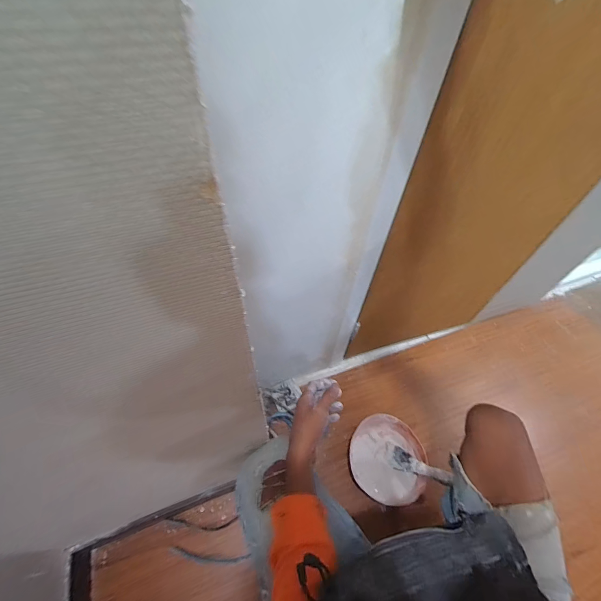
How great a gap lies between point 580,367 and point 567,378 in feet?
0.230

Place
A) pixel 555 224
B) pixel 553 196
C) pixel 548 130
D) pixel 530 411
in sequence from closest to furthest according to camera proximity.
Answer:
pixel 548 130
pixel 553 196
pixel 555 224
pixel 530 411

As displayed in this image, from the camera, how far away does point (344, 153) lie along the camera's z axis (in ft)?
1.352

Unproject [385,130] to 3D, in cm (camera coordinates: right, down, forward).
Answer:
(11.3, -22.6, 40.5)

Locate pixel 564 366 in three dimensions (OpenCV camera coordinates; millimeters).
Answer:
(895, 225, 1032)

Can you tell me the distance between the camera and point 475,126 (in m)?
0.451

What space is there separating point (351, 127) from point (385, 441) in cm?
80.0

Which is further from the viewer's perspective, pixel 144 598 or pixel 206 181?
pixel 144 598

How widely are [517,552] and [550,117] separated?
0.625 m

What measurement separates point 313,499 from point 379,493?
0.453 m

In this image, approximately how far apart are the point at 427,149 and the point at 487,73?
104 millimetres

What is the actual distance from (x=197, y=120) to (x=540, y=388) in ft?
4.161

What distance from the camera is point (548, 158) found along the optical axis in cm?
57.3

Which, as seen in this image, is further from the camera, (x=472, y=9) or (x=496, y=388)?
(x=496, y=388)

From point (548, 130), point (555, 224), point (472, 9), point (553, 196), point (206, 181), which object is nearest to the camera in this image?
point (206, 181)

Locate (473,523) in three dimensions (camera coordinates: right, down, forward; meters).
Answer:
(0.204, 0.263, 0.359)

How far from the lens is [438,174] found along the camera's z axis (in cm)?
49.4

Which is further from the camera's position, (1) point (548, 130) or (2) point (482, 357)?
(2) point (482, 357)

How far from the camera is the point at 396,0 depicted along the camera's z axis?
29.7 centimetres

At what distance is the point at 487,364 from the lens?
1041 millimetres

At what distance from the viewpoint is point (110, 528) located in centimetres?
72.0

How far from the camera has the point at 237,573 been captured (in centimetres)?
67.9

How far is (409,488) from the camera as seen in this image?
0.794 meters
